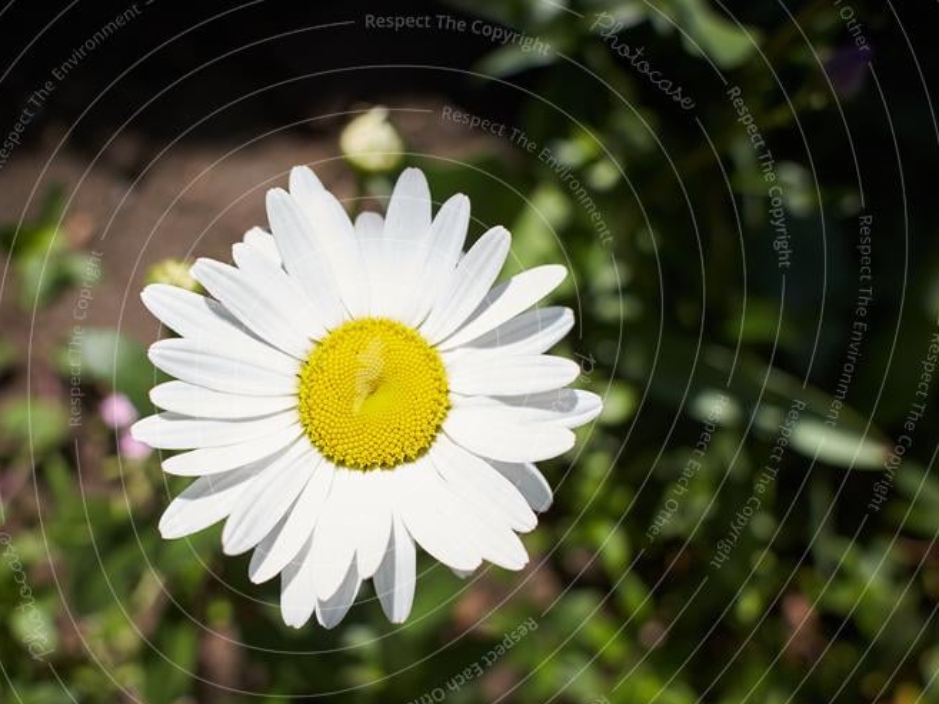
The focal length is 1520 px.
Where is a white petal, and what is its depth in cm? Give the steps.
Position in the image: (206, 430)
Edge pixels: (132, 433), (297, 423)
Size in pixels = sqrt((297 - 132)**2 + (433 - 423)**2) = 165 px
Actual size ~ 2.4 cm
Distance = focal length * actual size / size in pixels = 1520 * 2.4 / 165 = 22.1 cm
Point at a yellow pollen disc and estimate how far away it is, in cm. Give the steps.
Position in the image: (373, 394)
Edge pixels: (338, 463), (408, 327)
Size in pixels = sqrt((408 - 338)**2 + (463 - 327)**2) = 153 px
Actual size ~ 2.3 cm
Distance = focal length * actual size / size in pixels = 1520 * 2.3 / 153 = 22.8 cm
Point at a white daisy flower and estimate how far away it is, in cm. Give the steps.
Position in the image: (360, 399)
Edge pixels: (163, 467), (570, 322)
Size in pixels = sqrt((570 - 163)**2 + (467 - 322)**2) = 432 px
Actual size ~ 6.3 cm
Distance = focal length * actual size / size in pixels = 1520 * 6.3 / 432 = 22.2 cm
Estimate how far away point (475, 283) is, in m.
0.219
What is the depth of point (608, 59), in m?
0.295
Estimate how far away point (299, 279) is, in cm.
22.3
